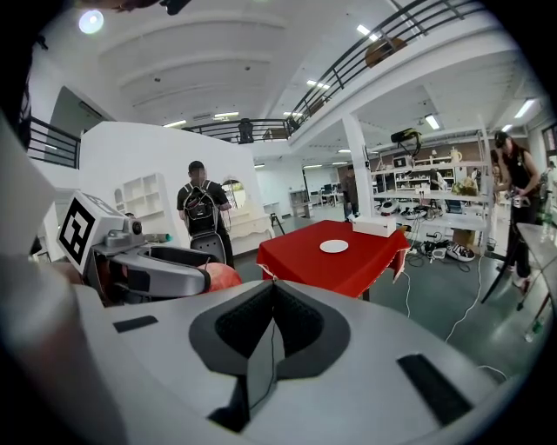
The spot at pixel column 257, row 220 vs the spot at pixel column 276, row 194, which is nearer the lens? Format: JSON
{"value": "spot at pixel column 257, row 220"}
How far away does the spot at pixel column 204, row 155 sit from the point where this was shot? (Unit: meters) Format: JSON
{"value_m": 2.03}
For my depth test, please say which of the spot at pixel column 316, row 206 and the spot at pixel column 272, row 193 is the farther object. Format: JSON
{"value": "spot at pixel column 316, row 206"}
